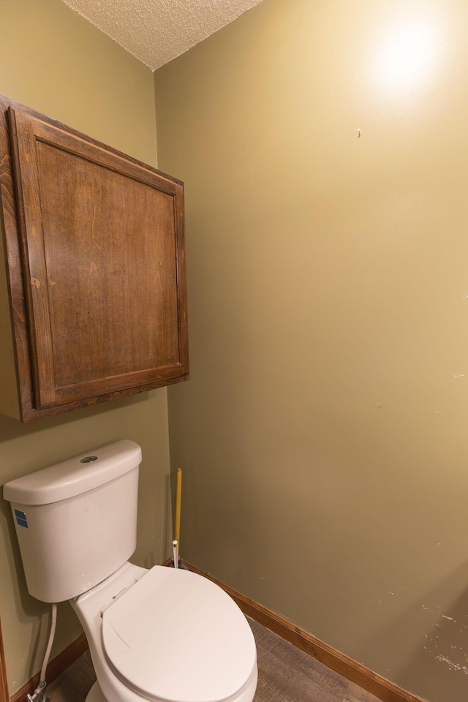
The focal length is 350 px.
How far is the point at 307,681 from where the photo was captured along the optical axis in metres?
1.25

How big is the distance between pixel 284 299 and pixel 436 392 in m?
0.58

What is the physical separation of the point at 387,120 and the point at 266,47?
54 centimetres

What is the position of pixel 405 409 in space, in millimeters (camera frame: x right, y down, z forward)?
(535, 184, 1078)

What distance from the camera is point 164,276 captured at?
120 cm

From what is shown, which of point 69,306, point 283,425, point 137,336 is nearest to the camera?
point 69,306

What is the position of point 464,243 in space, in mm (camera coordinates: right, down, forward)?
(635, -297, 951)

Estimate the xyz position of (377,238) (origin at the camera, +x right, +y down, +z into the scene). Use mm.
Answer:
(447, -349, 1074)

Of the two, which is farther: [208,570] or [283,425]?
[208,570]

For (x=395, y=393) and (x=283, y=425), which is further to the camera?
(x=283, y=425)

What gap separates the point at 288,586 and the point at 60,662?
2.93 feet

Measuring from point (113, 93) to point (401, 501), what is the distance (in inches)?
71.9

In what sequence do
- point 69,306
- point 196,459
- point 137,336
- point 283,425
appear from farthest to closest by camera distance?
point 196,459, point 283,425, point 137,336, point 69,306

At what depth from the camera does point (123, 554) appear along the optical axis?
1.25 meters

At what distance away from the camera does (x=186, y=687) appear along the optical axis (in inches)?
32.4

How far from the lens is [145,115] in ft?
4.93

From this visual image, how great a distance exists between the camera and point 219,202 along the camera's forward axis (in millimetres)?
1399

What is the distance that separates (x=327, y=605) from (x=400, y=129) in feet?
5.35

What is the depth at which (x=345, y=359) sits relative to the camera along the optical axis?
117cm

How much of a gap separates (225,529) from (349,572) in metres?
0.54

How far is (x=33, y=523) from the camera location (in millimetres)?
1034

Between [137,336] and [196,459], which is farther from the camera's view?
[196,459]

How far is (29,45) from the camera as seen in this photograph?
110cm
